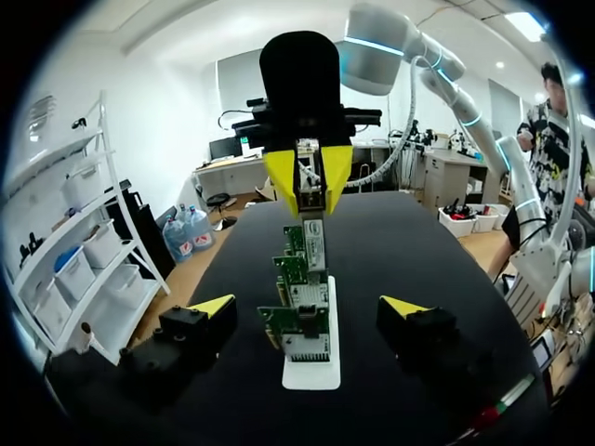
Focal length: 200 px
<question>What depth does the camera see pixel 356,163 at (cm)?</question>
<answer>roughly 215.9 centimeters</answer>
<question>What depth does the camera see pixel 393,293 at (cm)?</question>
<answer>roughly 33.1 centimeters</answer>
<question>What depth does the camera see pixel 269,324 at (cm)?</question>
<answer>roughly 16.8 centimeters</answer>
<question>What depth does the camera see pixel 249,329 at (cm)?</question>
<answer>roughly 29.7 centimeters</answer>
<question>What depth does the camera see pixel 351,117 at (cm)?</question>
<answer>roughly 15.2 centimeters</answer>
<question>What depth does the camera see pixel 392,111 at (cm)?</question>
<answer>roughly 244.6 centimeters</answer>
<question>Guess how far pixel 171,95 is from the lens. Give it in cm.</question>
<answer>roughly 175.9 centimeters</answer>
<question>I need the actual distance from pixel 393,293 to pixel 351,117, not the on-screen one. Give it in cm.</question>
<answer>roughly 31.2 centimeters</answer>
